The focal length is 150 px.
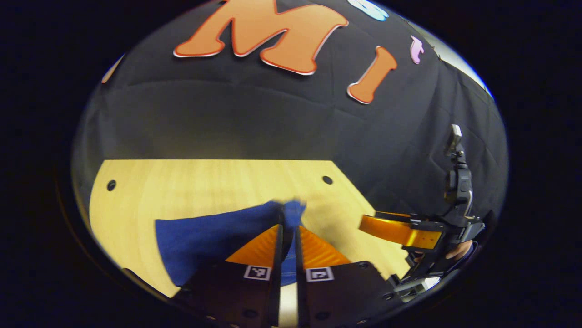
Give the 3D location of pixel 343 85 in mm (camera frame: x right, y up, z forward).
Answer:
(166, 287, 367)

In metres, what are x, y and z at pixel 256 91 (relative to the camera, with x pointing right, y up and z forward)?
(-0.085, 0.213, 0.312)

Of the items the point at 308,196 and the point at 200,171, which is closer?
the point at 200,171

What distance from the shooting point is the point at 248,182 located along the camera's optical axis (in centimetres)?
41.1

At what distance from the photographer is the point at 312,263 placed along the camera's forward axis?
2.74 inches

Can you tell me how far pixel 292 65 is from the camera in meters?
0.279

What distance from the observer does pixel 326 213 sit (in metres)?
0.468

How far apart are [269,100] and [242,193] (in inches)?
11.46

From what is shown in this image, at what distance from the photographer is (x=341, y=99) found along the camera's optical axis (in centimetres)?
41.1

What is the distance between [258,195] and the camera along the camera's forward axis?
393 millimetres

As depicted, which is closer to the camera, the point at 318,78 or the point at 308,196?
the point at 318,78

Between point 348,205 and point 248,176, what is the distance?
1.362ft

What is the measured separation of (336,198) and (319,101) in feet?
1.366

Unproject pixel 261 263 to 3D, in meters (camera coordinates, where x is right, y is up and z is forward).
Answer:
(-0.018, -0.066, 0.069)

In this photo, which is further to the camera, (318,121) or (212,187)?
(318,121)

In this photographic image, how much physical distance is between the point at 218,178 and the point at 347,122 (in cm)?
49.8

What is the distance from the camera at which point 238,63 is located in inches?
9.19

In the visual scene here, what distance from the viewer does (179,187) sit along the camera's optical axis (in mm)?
272

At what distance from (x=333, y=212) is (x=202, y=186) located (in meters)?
0.434

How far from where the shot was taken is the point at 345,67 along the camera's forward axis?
1.022ft
